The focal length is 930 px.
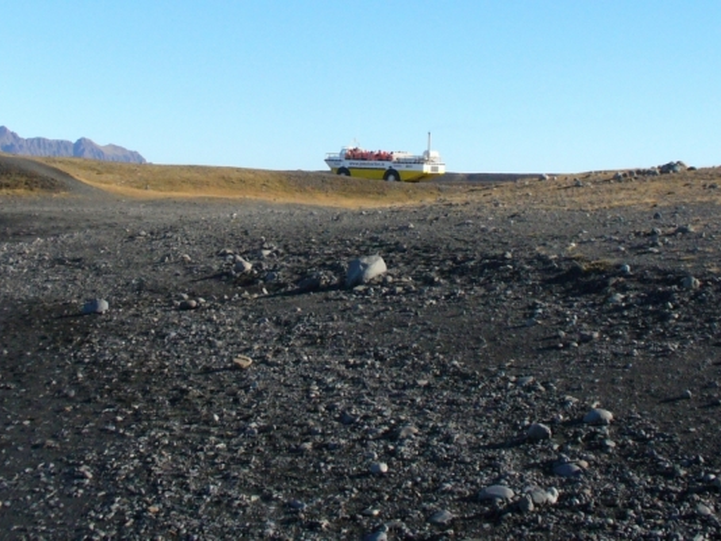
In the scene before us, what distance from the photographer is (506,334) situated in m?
9.29

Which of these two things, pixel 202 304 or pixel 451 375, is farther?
pixel 202 304

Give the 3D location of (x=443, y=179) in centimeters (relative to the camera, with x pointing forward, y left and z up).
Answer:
(5518, -487, 540)

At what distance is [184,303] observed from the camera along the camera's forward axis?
12.3 meters

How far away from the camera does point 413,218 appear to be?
1870cm

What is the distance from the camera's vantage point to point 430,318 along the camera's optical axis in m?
10.3

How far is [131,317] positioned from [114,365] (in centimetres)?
248

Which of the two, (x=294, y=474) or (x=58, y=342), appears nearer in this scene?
(x=294, y=474)

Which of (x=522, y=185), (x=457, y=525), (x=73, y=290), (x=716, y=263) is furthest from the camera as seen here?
(x=522, y=185)

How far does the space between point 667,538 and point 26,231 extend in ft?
73.8

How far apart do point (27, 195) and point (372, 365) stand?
27945mm

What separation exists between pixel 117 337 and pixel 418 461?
18.8ft

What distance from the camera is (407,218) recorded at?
61.8ft

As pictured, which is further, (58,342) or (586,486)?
(58,342)

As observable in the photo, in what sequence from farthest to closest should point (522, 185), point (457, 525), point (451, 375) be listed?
point (522, 185) → point (451, 375) → point (457, 525)

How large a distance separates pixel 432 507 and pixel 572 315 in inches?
180

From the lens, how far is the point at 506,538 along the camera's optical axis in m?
5.11

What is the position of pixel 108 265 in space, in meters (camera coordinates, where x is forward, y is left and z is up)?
(16.28, 4.44, 0.08)

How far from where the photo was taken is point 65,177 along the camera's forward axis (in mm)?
37455

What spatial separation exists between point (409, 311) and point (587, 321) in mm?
2098

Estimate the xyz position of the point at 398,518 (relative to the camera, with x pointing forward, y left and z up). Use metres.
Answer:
(5.39, -0.22, -1.44)

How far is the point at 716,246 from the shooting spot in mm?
11857

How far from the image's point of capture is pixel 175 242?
58.9ft
